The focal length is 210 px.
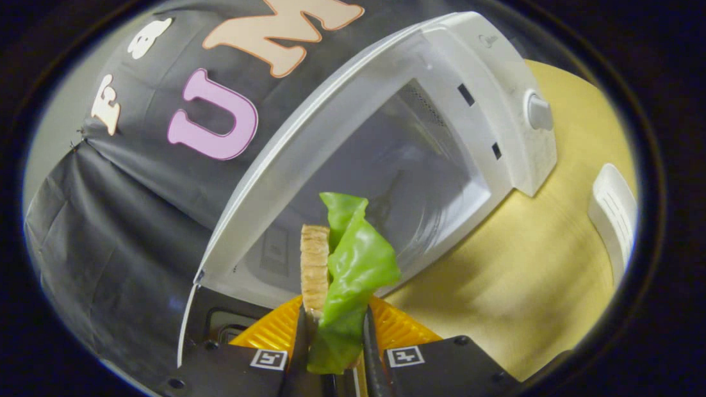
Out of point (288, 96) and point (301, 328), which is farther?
point (288, 96)

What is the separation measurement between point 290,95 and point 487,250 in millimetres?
542

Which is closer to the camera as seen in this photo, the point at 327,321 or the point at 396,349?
the point at 396,349

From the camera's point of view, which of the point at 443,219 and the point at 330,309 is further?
the point at 443,219

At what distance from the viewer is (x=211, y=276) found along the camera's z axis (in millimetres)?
160

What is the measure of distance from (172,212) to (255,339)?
787 millimetres

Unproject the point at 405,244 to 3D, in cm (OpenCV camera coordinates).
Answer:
(7.5, 7.2, 27.7)

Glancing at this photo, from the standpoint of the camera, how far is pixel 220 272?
0.163 metres

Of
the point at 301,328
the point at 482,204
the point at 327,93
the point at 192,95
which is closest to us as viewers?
the point at 301,328

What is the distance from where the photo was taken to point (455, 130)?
15.9 centimetres

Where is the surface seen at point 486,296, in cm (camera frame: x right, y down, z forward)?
(16.9, 12.9, 18.4)

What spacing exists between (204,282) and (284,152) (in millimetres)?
182

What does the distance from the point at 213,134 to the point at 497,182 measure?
0.638m

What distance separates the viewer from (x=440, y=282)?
244mm

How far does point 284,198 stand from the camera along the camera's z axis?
140mm

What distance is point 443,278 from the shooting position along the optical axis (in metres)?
0.245

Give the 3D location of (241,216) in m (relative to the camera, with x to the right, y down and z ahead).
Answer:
(-0.084, 0.015, 0.138)

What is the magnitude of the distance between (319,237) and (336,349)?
3.18 inches

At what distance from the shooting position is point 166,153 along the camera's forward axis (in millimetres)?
430

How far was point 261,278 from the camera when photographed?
20.2cm

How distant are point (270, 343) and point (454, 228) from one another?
234mm

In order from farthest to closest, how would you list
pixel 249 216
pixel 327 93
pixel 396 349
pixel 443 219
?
pixel 443 219 > pixel 249 216 > pixel 327 93 > pixel 396 349

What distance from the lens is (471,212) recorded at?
0.224 meters
